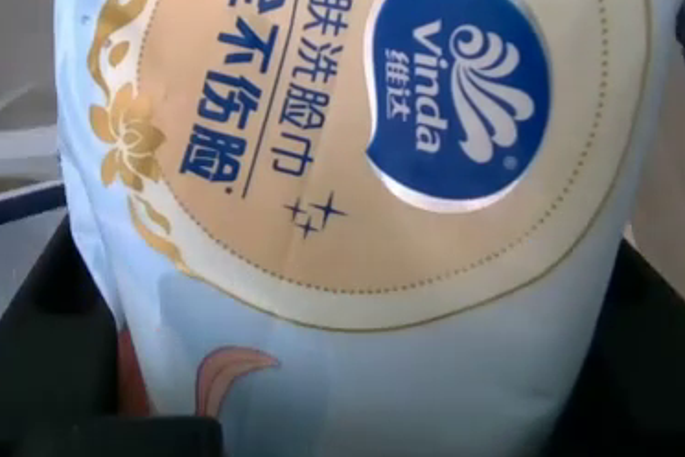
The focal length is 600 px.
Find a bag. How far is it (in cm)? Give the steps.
Location: (367, 4)
Endpoints: (65, 148), (645, 148)
Size in the image = 645 − 65 = 580 px
Physical size ≈ 6.8 cm
Depth = focal length × physical size / size in the image = 600 × 6.8 / 580 = 7.0 cm
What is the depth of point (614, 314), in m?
0.078
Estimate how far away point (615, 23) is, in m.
0.061
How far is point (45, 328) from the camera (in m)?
0.078
